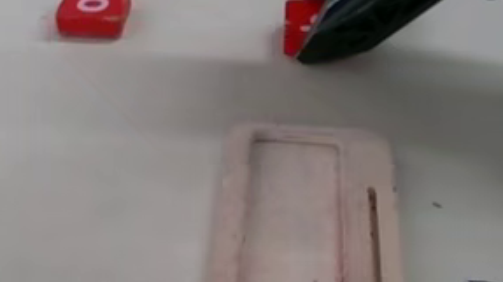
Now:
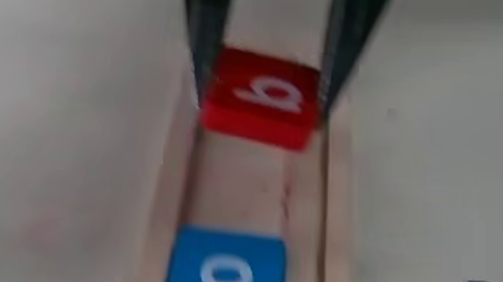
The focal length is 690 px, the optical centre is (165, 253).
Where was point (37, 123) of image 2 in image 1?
[83, 213]
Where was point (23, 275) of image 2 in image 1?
out of view
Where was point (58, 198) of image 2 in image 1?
out of view
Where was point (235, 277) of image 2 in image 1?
out of view
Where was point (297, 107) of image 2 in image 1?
moved
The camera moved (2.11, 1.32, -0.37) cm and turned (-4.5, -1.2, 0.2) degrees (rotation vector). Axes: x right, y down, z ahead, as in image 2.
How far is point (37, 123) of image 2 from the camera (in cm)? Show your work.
Match in image 1: (83, 213)
Lens distortion: small
Corrected for the turn = (83, 213) rotated by (4.5, 1.2, -0.2) degrees = (97, 159)
Shift in x = 97 - 37 = 60 px
Pixels from centre = 97 - 165 = -68 px
Depth = (focal length * move right - pixels from centre * move ahead) / shift = (690 * 2.11 - (-68) * (-0.37)) / 60 = (1455.9 - 25.16) / 60 = 1430.74 / 60 = 23.8 cm
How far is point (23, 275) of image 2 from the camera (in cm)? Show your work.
Match in image 1: out of view, so can't triangulate
Depth by eye ~ 20.1 cm
